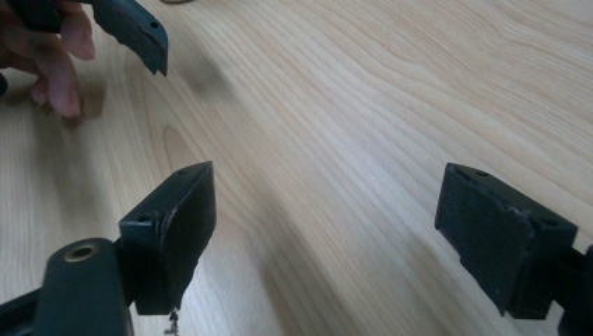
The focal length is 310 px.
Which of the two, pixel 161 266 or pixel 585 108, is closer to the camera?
pixel 161 266

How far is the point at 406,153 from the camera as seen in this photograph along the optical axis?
13.6cm

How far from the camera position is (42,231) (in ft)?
0.473

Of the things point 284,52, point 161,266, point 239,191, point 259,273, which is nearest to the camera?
point 161,266

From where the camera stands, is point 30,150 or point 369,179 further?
point 30,150

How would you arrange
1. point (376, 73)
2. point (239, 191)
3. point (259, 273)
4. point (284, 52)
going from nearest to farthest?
point (259, 273) < point (239, 191) < point (376, 73) < point (284, 52)

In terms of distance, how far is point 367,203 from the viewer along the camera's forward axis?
0.126 metres

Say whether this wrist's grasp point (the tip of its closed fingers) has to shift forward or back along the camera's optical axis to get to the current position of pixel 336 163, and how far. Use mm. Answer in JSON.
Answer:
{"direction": "forward", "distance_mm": 26}

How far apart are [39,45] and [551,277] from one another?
0.772ft

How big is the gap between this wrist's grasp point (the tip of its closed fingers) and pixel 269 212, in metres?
0.031

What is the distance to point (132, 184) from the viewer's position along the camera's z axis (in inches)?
5.94

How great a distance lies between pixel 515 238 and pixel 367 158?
0.076 metres

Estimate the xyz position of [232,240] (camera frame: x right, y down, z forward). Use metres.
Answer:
(-0.026, 0.030, 0.127)

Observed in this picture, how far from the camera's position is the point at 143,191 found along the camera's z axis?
147 mm

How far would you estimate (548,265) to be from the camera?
6.2 cm

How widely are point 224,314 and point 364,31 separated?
169 mm

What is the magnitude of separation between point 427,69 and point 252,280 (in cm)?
13.5

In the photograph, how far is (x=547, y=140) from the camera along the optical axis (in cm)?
12.8

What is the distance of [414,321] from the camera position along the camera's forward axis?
102 mm

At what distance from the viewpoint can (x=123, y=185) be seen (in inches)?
5.95

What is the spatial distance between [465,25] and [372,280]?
6.04 inches

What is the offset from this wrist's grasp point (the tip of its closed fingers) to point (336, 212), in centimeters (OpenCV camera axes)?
(0.8, 1.2, 1.4)

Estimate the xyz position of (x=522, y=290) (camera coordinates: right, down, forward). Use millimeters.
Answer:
(49, 27, 65)

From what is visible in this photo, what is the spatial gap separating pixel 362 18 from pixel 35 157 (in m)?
0.210

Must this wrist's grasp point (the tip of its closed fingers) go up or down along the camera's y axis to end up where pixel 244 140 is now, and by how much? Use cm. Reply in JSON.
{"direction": "up", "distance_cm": 2.0}

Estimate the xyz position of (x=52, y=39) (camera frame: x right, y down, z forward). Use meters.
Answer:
(-0.134, -0.070, 0.166)

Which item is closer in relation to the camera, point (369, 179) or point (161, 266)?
point (161, 266)
